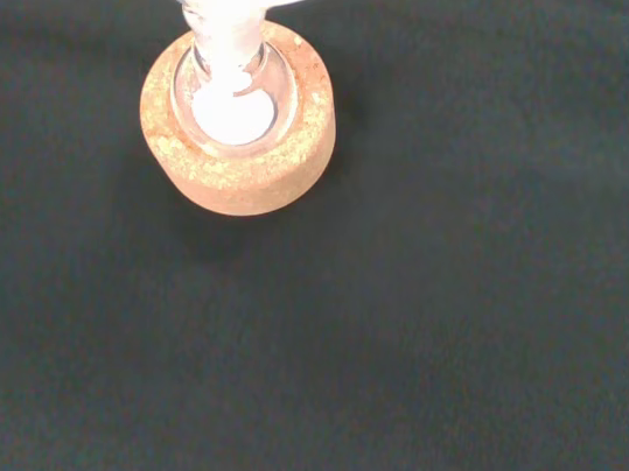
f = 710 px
[request] Please tell me the depth of the flask as seen from the camera.
[reply] 27.5 centimeters
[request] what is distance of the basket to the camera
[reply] not in view
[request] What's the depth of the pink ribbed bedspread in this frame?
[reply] pink ribbed bedspread not visible
